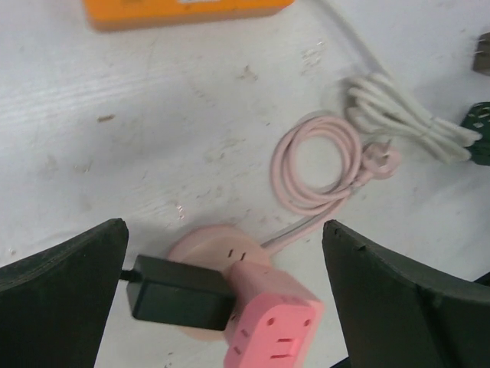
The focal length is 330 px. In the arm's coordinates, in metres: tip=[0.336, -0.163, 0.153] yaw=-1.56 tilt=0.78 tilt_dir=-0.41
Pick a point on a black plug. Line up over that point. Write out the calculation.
Black plug: pixel (181, 295)
Going straight down, the gripper lands at: (166, 178)
Offset right in the image ~ -0.006 m (as if seen from straight overhead; perspective puts the point's pixel right of the landing spot)
Offset up in the image ~ -0.069 m
Image right, in the arm's axes = (cos(yaw), sin(yaw)) = (cos(-1.56), sin(-1.56)) = (0.011, -1.000)
Image up, in the arm's axes = (-sin(yaw), cos(yaw)) = (1.000, 0.011)
Move = offset right * image right + offset up * image up = -0.006 * (0.011, -1.000) + (-0.069) * (1.000, 0.011) = (-0.069, 0.005) m
Goal = tip + move = (0.336, -0.163) + (-0.069, 0.005) = (0.267, -0.158) m
Distance to move = sqrt((-0.069)**2 + 0.005**2) = 0.069 m
Lined up already (within 0.02 m)? 0.069 >= 0.02, so no
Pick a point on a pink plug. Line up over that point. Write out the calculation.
Pink plug: pixel (273, 322)
Going straight down, the gripper lands at: (166, 178)
Offset right in the image ~ 0.045 m
Offset up in the image ~ -0.078 m
Image right, in the arm's axes = (cos(yaw), sin(yaw)) = (cos(-1.56), sin(-1.56)) = (0.011, -1.000)
Image up, in the arm's axes = (-sin(yaw), cos(yaw)) = (1.000, 0.011)
Move = offset right * image right + offset up * image up = 0.045 * (0.011, -1.000) + (-0.078) * (1.000, 0.011) = (-0.078, -0.046) m
Goal = tip + move = (0.336, -0.163) + (-0.078, -0.046) = (0.258, -0.209) m
Distance to move = sqrt((-0.078)**2 + (-0.046)**2) = 0.091 m
Lined up already (within 0.02 m)? 0.091 >= 0.02, so no
